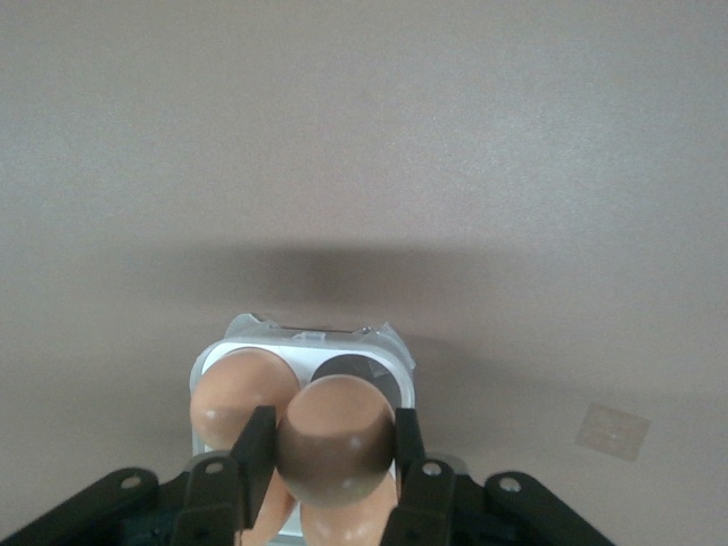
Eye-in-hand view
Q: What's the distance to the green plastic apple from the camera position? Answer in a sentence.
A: I can't find the green plastic apple in this picture.
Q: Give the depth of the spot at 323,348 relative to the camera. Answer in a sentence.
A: From the lens, the spot at 323,348 is about 197 mm away.
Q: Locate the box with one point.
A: 393,362
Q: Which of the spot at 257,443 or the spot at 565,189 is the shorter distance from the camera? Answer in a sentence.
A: Comparing the spot at 257,443 with the spot at 565,189, the nearer to the camera is the spot at 257,443.
